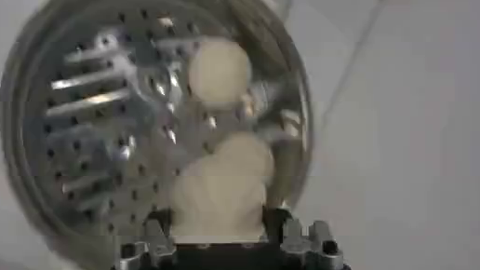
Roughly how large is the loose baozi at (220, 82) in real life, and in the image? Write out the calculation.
True size ≈ 7.5 cm
Edge pixels: (220, 38), (220, 108)
Size in pixels = 108 - 38 = 70 px
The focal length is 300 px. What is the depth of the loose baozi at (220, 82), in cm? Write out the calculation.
Distance from the camera = focal length × true size / size in pixels = 300 × 7.5 / 70 = 32.1 cm
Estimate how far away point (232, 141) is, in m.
0.350
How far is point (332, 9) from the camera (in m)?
0.645
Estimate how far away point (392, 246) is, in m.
0.387
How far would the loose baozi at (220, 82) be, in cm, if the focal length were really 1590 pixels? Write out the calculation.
Distance from the camera = focal length × true size / size in pixels = 1590 × 7.5 / 70 = 170.4 cm
